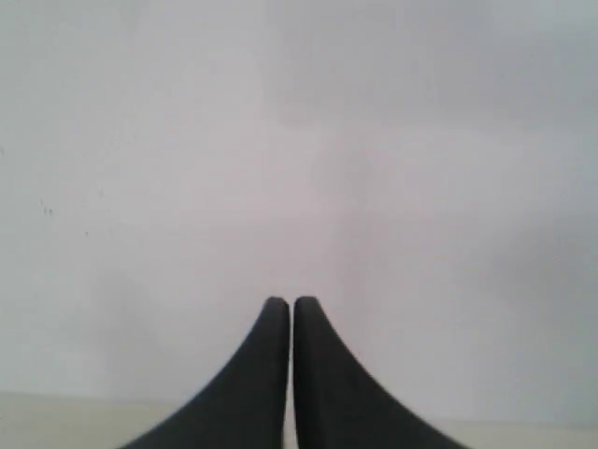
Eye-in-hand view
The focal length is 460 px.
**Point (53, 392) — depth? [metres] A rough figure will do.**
about 0.77 metres

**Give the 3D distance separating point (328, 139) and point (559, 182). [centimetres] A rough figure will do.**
about 31 centimetres

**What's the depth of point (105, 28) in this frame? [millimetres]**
about 691 millimetres

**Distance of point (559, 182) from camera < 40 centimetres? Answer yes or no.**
no

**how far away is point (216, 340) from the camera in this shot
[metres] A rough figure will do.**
about 0.71 metres

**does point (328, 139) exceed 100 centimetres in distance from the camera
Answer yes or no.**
no

